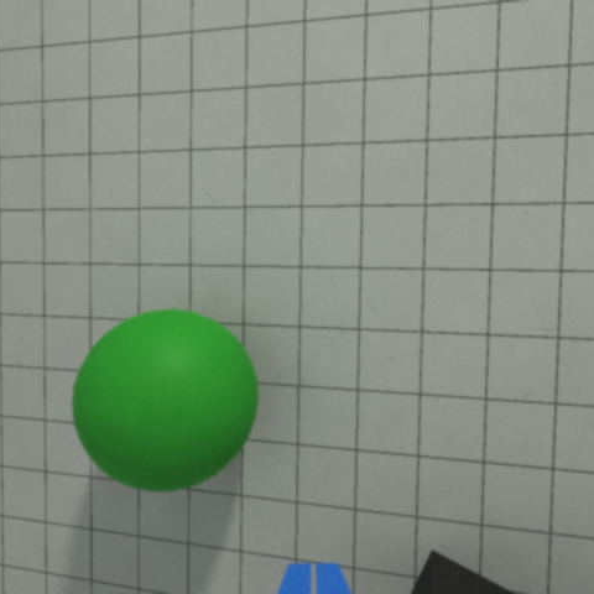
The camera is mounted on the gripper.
By how much, and which way, is pixel [282, 531] off to the side of the gripper? Answer in centimeters. Positive means right.
-1.2
By how much, and which way, is the ball located at [165, 400] off to the side of the gripper? Answer in centimeters. Count right as positive.
-4.6
By how much, and which way, is pixel [285, 130] off to the side of the gripper? Answer in centimeters. Use signs: + is right.
-1.0
By how much, and which way, is pixel [365, 234] off to the side of the gripper? Answer in centimeters. Count right as positive.
2.2
Given the gripper's current pointing direction, how far ahead of the fingertips is pixel [285, 130]? Answer in centimeters.
12.5
